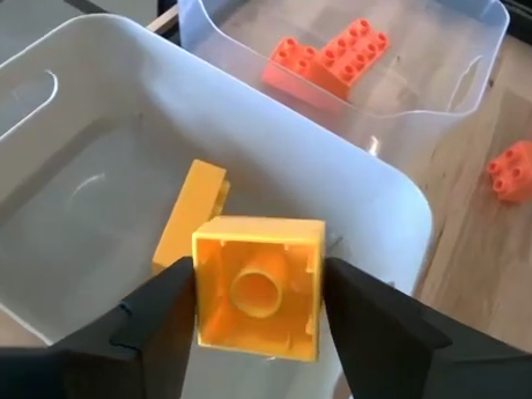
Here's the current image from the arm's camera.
The distance separating the yellow block near (258, 255) from the fingertips is 1.6 centimeters.
The distance separating the orange block near (523, 172) from the fingertips is 24.1 centimeters.
